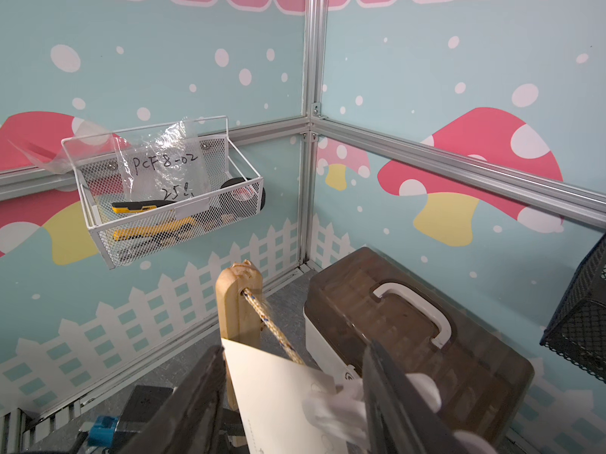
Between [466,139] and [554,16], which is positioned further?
[466,139]

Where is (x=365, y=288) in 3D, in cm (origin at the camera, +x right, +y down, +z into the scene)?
(11.2, 10.3, 47.3)

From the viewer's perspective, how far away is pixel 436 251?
1.737ft

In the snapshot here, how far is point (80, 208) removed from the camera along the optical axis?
0.404 meters

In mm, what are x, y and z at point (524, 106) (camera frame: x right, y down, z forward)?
(307, -157, 364)

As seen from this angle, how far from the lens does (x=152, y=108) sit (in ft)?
1.362

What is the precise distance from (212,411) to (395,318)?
1.321 ft

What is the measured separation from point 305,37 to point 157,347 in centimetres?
77.0

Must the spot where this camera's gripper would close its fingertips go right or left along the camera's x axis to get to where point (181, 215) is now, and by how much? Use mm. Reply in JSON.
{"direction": "left", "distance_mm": 176}

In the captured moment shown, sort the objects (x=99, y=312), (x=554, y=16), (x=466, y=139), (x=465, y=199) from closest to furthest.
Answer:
(x=554, y=16) < (x=466, y=139) < (x=465, y=199) < (x=99, y=312)

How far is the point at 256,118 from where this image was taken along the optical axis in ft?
1.818

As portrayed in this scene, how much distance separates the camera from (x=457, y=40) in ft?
1.289

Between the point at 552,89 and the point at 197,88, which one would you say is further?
the point at 197,88

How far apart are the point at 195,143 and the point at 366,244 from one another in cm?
45.9

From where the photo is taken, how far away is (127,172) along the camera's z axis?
37.0 cm

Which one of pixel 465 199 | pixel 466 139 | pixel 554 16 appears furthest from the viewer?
pixel 465 199

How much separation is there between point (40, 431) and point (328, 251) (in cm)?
71.3

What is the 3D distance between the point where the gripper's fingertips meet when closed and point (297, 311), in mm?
608

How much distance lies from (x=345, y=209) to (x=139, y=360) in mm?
615

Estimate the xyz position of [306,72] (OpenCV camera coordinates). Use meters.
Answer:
(0.007, -0.334, 0.579)

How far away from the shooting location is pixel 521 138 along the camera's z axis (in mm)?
378

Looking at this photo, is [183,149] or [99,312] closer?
[183,149]

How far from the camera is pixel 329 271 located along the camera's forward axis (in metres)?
0.500

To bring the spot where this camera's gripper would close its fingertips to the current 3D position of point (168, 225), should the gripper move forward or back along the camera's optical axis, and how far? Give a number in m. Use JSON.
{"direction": "forward", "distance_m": 0.264}

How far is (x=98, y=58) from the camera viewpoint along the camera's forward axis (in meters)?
0.345

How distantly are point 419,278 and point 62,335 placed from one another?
2.405 feet

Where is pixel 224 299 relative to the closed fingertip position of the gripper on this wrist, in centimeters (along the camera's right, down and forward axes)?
(-4.4, -0.8, 5.7)
